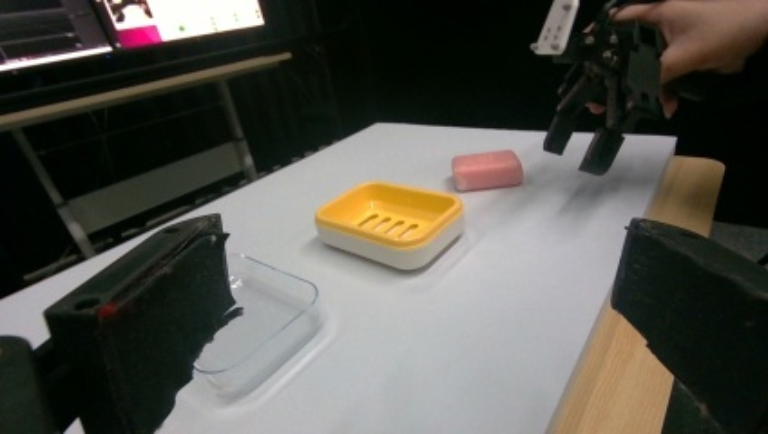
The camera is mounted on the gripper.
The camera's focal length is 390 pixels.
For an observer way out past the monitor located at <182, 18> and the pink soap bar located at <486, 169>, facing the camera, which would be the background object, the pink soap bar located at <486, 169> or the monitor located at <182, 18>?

the pink soap bar

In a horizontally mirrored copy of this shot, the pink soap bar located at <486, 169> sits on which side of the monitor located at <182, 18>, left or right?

left

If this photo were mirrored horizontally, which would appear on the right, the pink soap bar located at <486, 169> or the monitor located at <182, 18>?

the monitor

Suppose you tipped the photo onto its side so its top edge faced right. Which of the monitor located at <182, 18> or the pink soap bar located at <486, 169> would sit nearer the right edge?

the monitor

